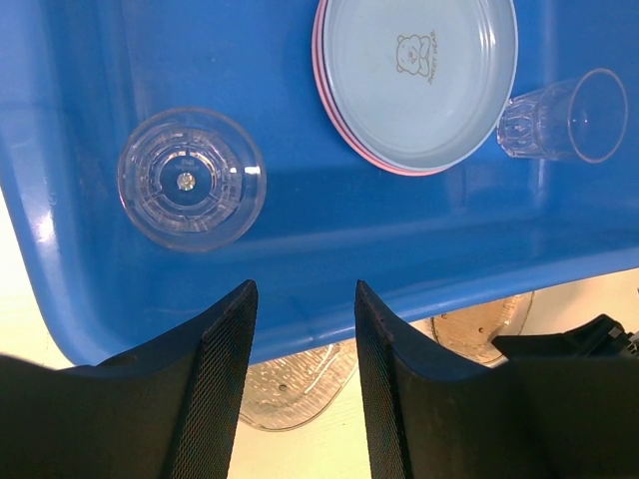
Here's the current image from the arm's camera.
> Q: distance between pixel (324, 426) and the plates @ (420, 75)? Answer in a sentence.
distance from pixel (324, 426) to the plates @ (420, 75) is roughly 34.9 centimetres
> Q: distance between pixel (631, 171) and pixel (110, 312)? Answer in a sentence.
distance from pixel (631, 171) to pixel (110, 312) is roughly 46.7 centimetres
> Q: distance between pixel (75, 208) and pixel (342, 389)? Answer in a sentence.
distance from pixel (75, 208) to pixel (342, 389) is roughly 31.1 centimetres
